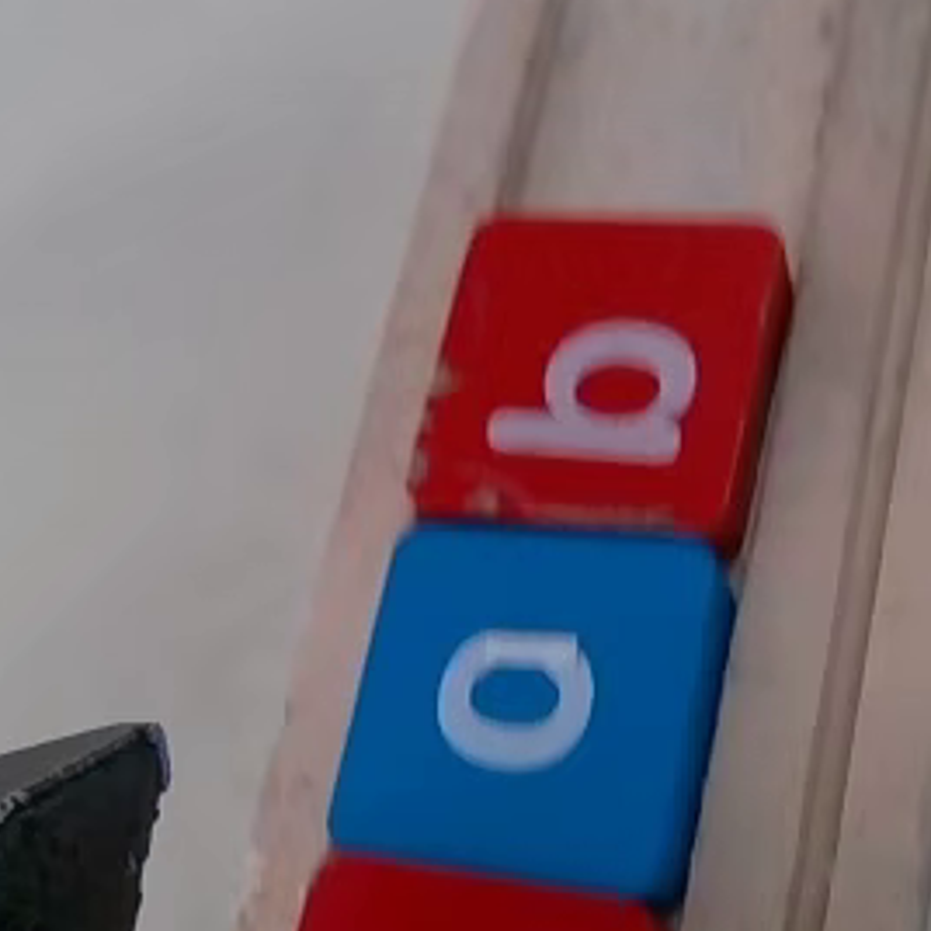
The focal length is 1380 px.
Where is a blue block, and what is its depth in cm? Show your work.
Position in the image: (533, 713)
Edges: (365, 668), (711, 728)
Apparent span = √((711 − 365)² + (728 − 668)²) = 351 px
Real span ≈ 3.1 cm
Depth = focal length × real span / apparent span = 1380 × 3.1 / 351 = 12.2 cm
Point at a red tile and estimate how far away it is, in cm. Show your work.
Position in the image: (613, 342)
Edges: (442, 352), (767, 390)
Apparent span = √((767 − 442)² + (390 − 352)²) = 327 px
Real span ≈ 3.1 cm
Depth = focal length × real span / apparent span = 1380 × 3.1 / 327 = 13.1 cm
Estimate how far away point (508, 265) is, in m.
0.13
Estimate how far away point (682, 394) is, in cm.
12.0
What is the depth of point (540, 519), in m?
0.12
